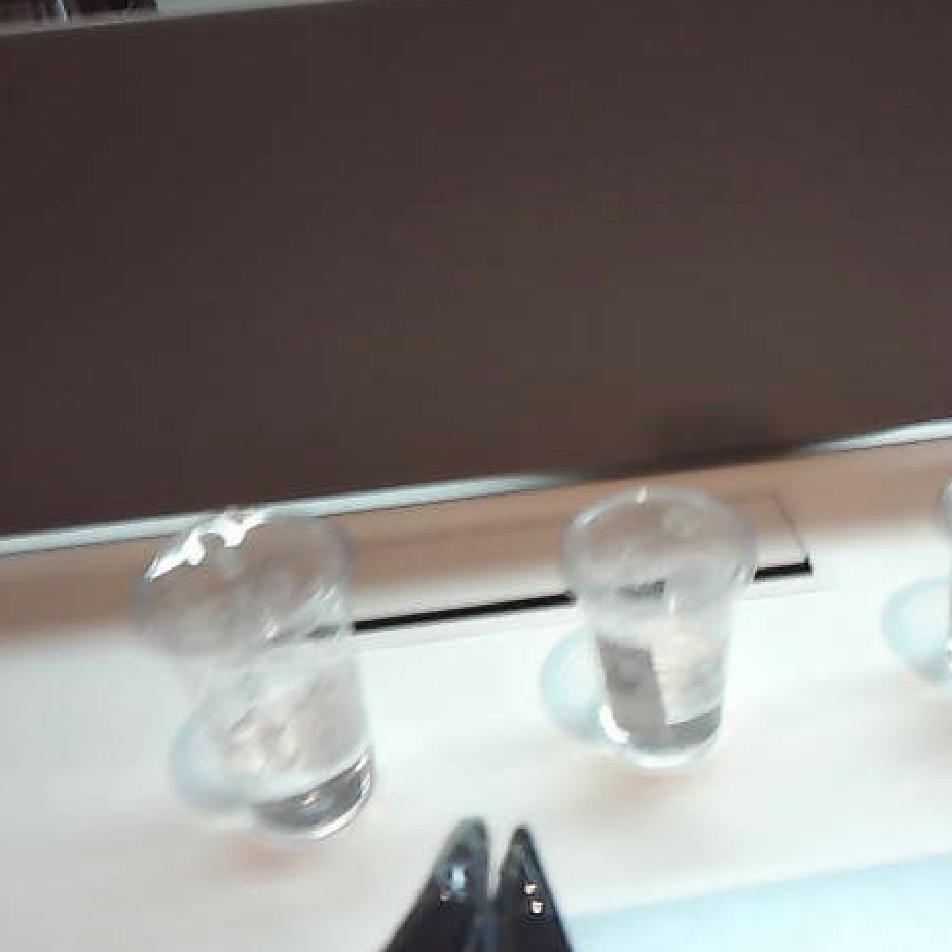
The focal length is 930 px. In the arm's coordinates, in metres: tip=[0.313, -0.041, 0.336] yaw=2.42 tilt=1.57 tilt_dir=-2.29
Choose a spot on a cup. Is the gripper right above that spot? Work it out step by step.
Cup: pixel (658, 560)
Spot straight below the gripper: below the picture
Offset right in the picture ≈ 0.026 m
Offset up in the picture ≈ 0.324 m
Picture right, in the arm's axes = (cos(yaw), sin(yaw)) = (cos(2.42), sin(2.42)) = (-0.751, 0.661)
Picture up, in the arm's axes = (-sin(yaw), cos(yaw)) = (-0.661, -0.751)
Move = offset right · picture right + offset up · picture up = 0.026 · (-0.751, 0.661) + 0.324 · (-0.661, -0.751) = (-0.234, -0.226) m
New position = tip + move = (0.313, -0.041) + (-0.234, -0.226) = (0.079, -0.267) m
Distance to move = √((-0.234)² + (-0.226)²) = 0.325 m
Lined up (within 0.02 m)? 0.325 ≥ 0.02, so no
